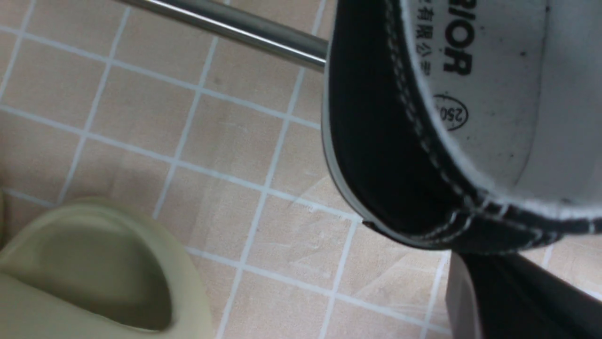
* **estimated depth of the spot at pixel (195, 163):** 22.2 centimetres
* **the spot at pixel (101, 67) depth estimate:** 22.7 centimetres
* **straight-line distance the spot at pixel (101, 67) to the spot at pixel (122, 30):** 2.3 centimetres
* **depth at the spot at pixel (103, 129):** 22.1 centimetres
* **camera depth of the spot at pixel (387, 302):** 22.3 centimetres
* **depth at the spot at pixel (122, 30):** 23.1 centimetres
